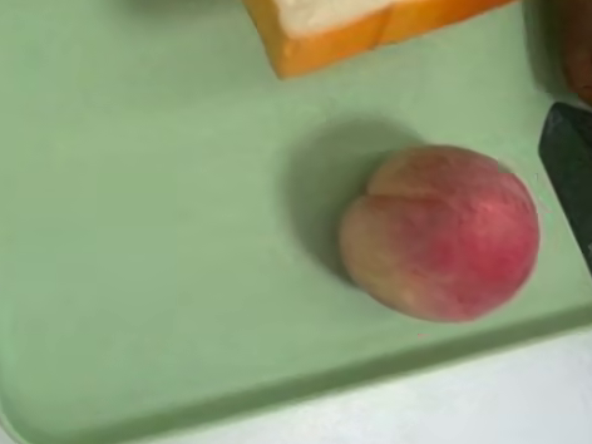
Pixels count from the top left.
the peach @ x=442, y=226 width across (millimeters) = 68
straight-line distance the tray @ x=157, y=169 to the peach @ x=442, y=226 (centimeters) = 12
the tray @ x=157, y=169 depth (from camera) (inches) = 13
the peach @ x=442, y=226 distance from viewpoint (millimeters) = 291
